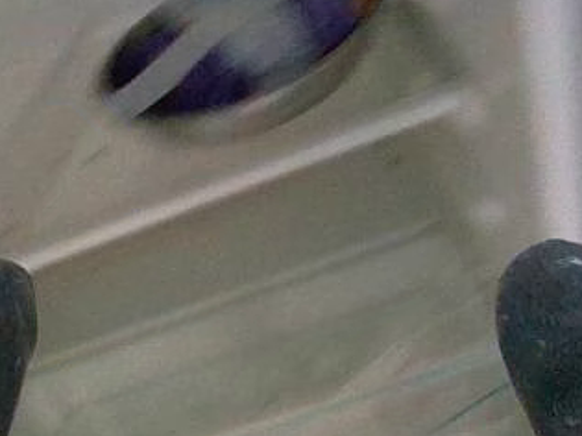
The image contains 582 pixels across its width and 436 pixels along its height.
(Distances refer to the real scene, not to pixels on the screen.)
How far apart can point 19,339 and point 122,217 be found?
11.41 inches

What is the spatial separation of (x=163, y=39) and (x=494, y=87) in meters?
0.18

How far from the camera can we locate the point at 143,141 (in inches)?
15.80

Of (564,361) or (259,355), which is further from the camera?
(259,355)

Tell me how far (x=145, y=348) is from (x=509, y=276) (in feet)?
1.67

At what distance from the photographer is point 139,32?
434 millimetres

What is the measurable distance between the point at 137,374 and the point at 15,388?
0.49m

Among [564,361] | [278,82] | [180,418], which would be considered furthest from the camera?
[180,418]

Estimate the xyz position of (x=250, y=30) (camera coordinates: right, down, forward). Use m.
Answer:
(-0.021, -0.094, 0.385)

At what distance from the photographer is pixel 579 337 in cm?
8.3

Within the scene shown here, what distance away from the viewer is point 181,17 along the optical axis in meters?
0.42

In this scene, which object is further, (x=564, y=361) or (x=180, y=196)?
(x=180, y=196)

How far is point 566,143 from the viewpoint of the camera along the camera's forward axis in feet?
0.98

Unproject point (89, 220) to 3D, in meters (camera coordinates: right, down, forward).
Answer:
(-0.102, 0.002, 0.374)

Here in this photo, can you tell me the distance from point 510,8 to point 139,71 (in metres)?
0.20

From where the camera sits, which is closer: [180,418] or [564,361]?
[564,361]

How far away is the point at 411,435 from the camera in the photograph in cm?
53.0

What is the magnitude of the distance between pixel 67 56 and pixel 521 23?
1.025 feet

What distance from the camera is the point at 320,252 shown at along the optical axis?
0.58 meters

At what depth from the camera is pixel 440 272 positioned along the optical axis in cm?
52.7

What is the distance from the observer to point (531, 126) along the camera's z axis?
1.062ft

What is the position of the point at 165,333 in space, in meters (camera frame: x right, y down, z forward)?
(-0.099, 0.091, 0.582)

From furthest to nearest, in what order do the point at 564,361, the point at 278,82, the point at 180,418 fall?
1. the point at 180,418
2. the point at 278,82
3. the point at 564,361
